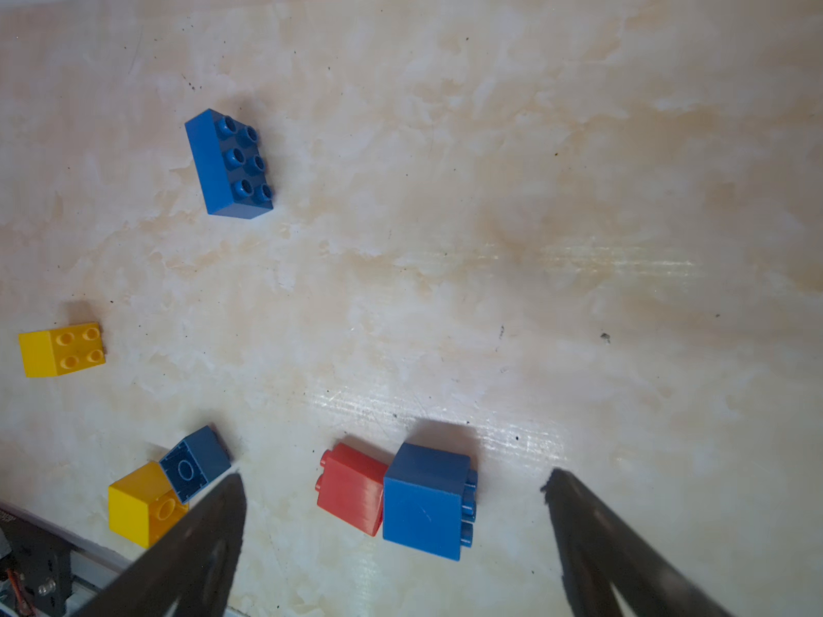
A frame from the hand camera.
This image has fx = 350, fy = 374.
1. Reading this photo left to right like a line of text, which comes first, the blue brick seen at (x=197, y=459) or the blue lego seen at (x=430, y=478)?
the blue brick
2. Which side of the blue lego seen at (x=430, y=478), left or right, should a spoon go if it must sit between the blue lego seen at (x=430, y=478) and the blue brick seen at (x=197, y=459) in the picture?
left
